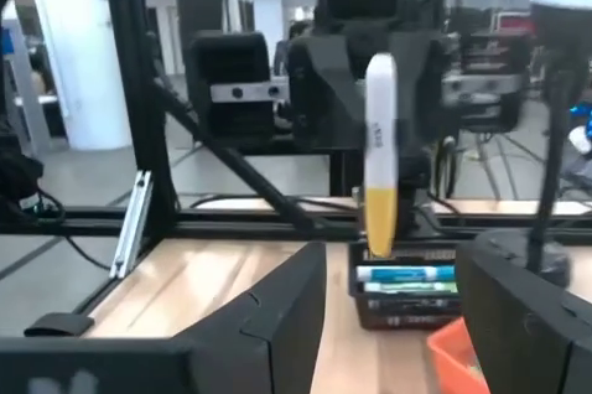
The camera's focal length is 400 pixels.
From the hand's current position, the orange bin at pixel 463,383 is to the right.
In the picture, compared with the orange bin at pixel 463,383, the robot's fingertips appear higher.
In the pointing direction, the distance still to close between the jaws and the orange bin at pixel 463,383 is 13.9 cm.
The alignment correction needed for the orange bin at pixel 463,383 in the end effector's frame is 7.4 cm right and 19.6 cm down.
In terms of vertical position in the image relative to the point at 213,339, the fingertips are further up.
